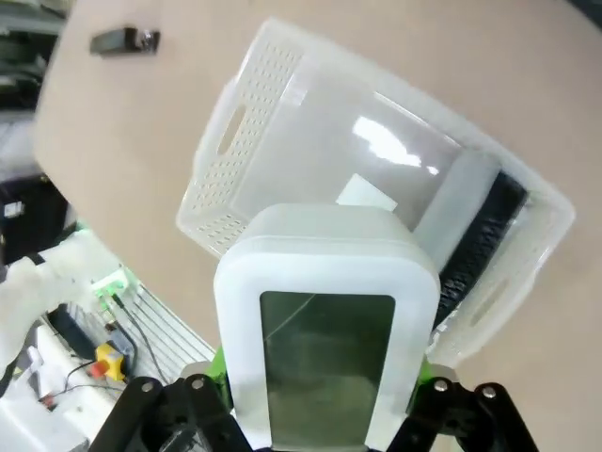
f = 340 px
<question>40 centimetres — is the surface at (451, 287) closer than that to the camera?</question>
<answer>Yes</answer>
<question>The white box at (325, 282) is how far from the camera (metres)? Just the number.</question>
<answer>0.089</answer>
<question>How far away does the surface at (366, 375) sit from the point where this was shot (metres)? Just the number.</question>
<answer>0.098</answer>
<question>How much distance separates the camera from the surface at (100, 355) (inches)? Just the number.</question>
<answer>28.6</answer>
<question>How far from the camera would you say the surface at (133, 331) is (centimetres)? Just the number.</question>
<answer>72.1</answer>
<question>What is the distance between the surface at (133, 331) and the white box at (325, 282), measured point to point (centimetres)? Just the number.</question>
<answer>78.4</answer>
